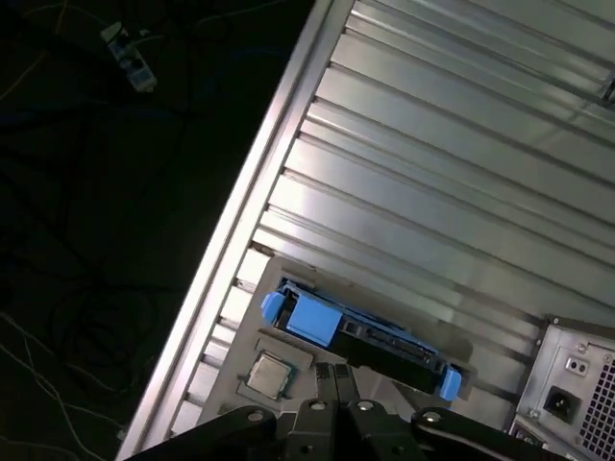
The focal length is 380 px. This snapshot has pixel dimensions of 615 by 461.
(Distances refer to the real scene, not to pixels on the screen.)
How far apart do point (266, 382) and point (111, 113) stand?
1.143 m

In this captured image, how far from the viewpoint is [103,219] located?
1.173 m

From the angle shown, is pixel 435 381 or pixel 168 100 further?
pixel 168 100

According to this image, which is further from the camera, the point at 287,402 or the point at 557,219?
the point at 557,219

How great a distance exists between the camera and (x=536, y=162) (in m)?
0.386

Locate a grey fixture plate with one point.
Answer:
(252, 338)

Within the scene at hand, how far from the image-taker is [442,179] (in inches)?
15.06

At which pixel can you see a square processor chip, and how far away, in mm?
(266, 373), 347 mm

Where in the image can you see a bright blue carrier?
(309, 322)

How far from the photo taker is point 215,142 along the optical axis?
120.3 cm

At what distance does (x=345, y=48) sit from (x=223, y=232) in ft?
0.736

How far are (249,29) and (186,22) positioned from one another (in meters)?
0.202

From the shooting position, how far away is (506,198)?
1.259 ft

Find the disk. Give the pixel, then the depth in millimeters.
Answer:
(370, 340), 218 millimeters

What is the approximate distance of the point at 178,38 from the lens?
1213mm

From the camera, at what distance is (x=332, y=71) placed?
38.4cm

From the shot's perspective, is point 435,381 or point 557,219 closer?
point 435,381

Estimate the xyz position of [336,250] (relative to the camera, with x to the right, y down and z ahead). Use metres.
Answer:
(0.029, 0.014, 0.375)

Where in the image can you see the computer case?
(572, 385)

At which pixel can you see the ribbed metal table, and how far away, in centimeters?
(432, 144), 38.4 centimeters

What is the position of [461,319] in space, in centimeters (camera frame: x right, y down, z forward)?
(15.3, 8.3, 37.6)

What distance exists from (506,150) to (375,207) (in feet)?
0.490

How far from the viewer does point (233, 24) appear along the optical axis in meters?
1.228
